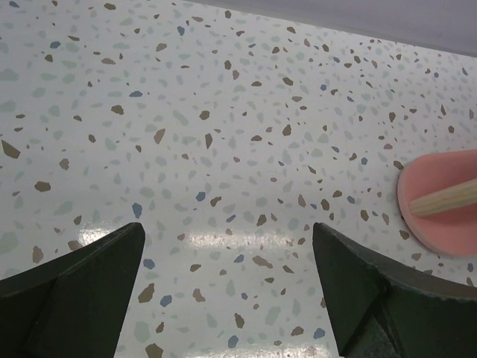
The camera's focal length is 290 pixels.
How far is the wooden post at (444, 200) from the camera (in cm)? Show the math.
True size: about 3.1 cm
Edge pixels: (441, 190), (448, 211)
Apparent size = sqrt((448 - 441)^2 + (211 - 190)^2) = 22 px
Distance = focal length * true size / apparent size = 290 * 3.1 / 22 = 40.9 cm
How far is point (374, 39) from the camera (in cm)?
62.5
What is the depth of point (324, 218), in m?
0.457
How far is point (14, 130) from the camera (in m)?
0.390
